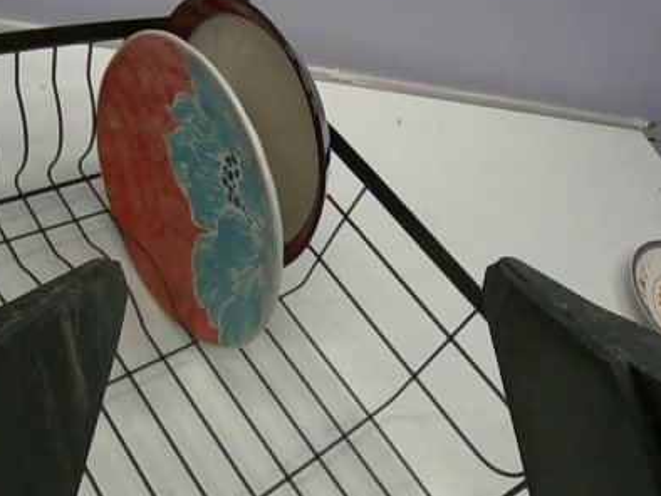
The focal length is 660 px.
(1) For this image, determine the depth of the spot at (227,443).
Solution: Depth: 44.8 cm.
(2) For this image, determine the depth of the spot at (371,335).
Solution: Depth: 55.4 cm.
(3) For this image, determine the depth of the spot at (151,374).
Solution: Depth: 45.9 cm.
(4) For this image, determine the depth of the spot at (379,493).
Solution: Depth: 46.8 cm.
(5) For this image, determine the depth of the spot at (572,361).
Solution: Depth: 10.0 cm.
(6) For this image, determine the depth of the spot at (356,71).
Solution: Depth: 80.4 cm.
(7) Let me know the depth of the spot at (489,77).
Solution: 86.0 cm, roughly.
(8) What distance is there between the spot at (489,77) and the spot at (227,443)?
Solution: ~61.3 cm
